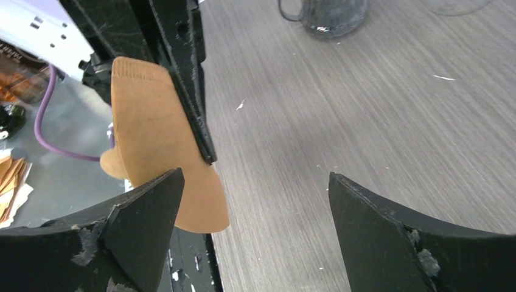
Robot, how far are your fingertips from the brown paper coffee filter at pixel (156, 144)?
~56 millimetres
